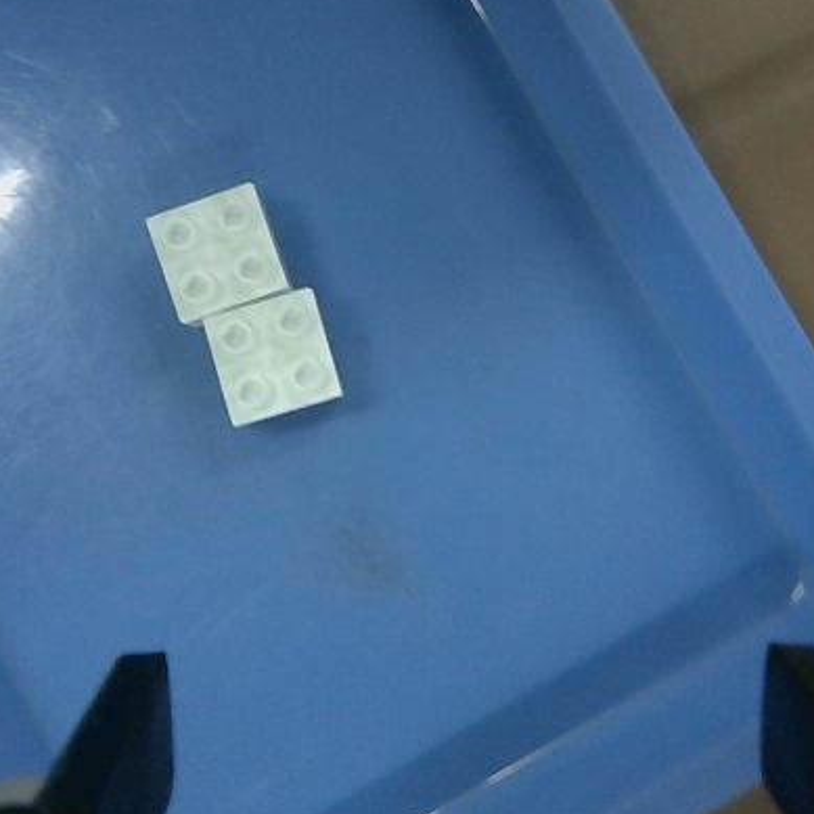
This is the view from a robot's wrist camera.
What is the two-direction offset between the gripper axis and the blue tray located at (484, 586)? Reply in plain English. The sideways and vertical offset from the gripper's axis to the blue tray located at (484, 586) is 1.6 cm to the right and 3.4 cm down.
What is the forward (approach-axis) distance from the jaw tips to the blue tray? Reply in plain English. The forward distance from the fingertips along the gripper's pointing direction to the blue tray is 12.2 cm.
